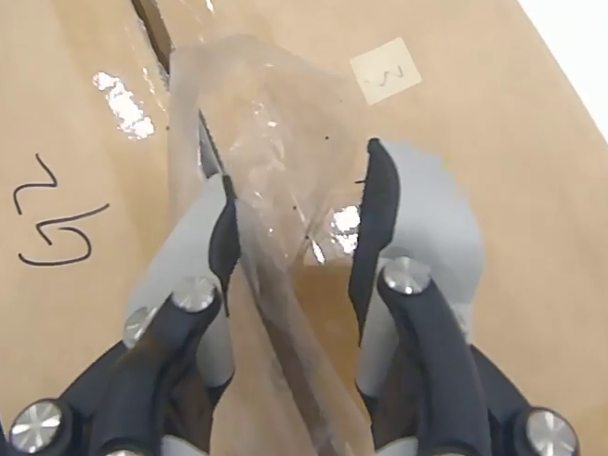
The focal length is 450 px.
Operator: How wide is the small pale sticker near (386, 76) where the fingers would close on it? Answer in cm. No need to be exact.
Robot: Somewhere near 2 cm.
